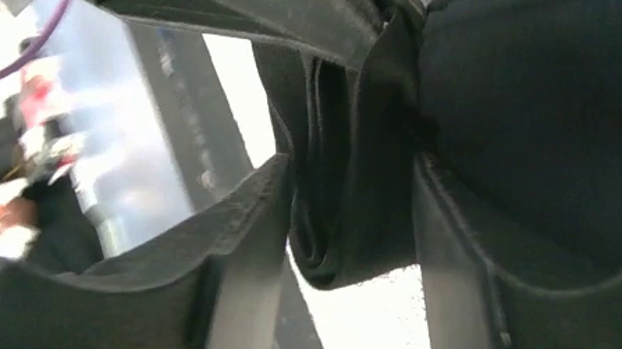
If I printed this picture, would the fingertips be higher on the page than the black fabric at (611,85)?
no

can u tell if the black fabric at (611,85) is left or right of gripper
right

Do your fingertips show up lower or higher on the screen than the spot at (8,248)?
higher

